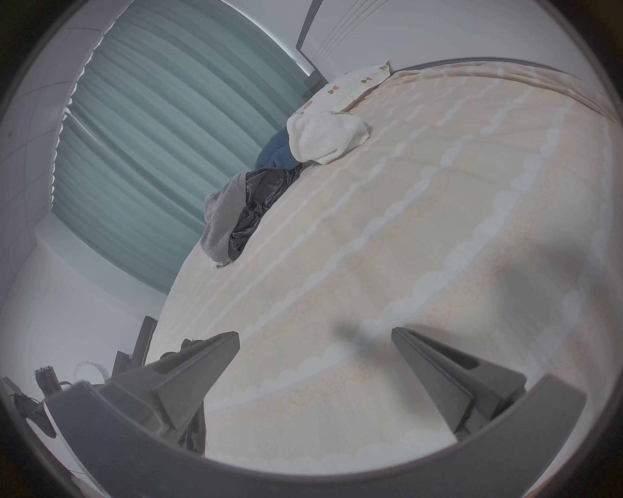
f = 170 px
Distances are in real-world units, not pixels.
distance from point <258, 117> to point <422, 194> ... 155 cm
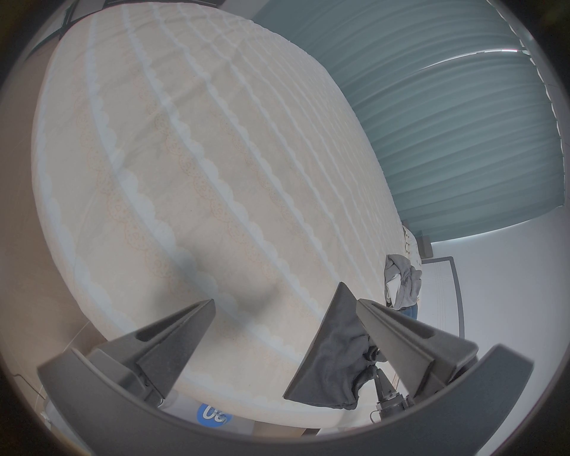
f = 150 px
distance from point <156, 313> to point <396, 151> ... 174 cm
